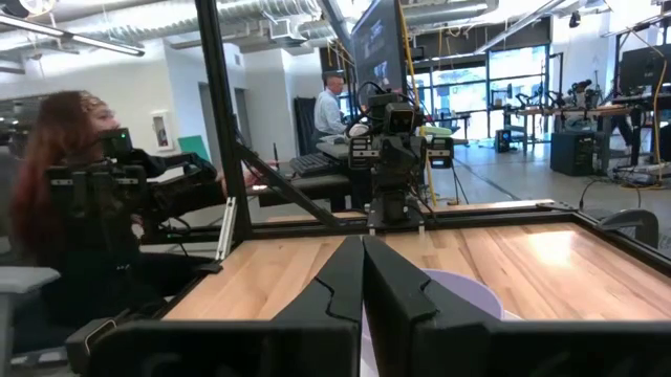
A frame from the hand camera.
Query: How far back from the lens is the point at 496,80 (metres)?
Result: The depth is 5.1 meters.
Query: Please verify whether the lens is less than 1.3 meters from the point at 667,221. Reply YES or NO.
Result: NO
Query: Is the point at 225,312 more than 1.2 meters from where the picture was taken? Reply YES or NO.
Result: NO
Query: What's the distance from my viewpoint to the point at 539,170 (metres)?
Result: 4.6 meters, roughly.
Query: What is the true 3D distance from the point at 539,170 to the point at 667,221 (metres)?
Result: approx 2.1 meters
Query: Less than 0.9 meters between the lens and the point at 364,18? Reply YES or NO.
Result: NO
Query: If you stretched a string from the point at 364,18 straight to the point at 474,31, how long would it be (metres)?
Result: About 4.7 meters.
